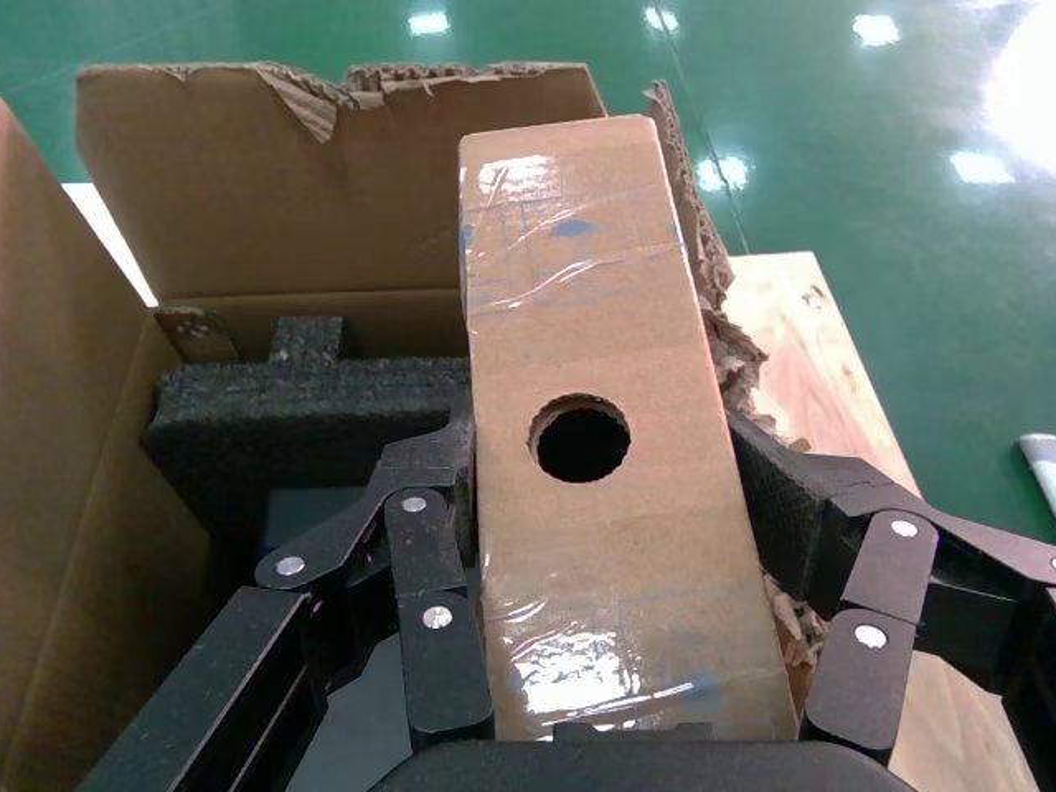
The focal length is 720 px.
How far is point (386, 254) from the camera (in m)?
0.42
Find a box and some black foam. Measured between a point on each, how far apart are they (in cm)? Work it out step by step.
Box: at (33, 603), depth: about 32.0 cm
Black foam: at (281, 424), depth: about 41.9 cm
Gap in the image plane: about 10.7 cm
Depth gap = 41.9 - 32.0 = 9.9 cm
Straight-line distance = sqrt(gap in the image plane^2 + depth gap^2) = sqrt(10.7^2 + 9.9^2) = 14.6 cm
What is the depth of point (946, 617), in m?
0.11
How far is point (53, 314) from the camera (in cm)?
34.6
